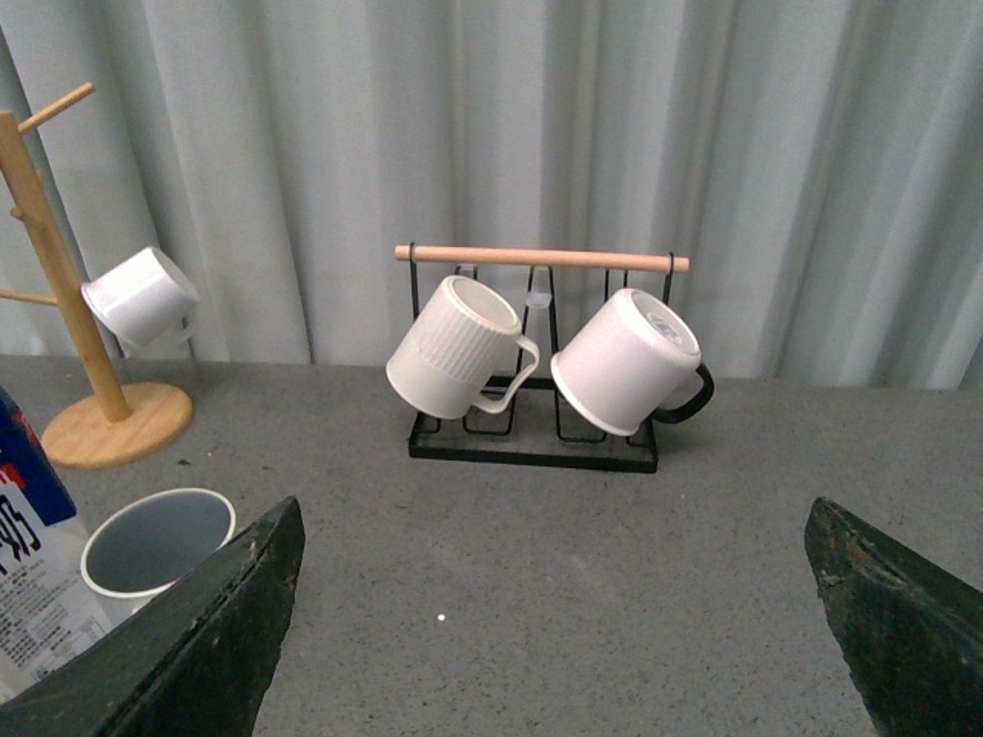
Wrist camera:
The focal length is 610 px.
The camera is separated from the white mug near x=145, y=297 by 53 centimetres.
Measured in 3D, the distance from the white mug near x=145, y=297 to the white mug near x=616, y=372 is 40 centimetres.
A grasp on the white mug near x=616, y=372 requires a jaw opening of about 11 centimetres.
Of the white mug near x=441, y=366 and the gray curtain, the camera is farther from the gray curtain.
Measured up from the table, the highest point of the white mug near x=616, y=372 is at 16 centimetres.
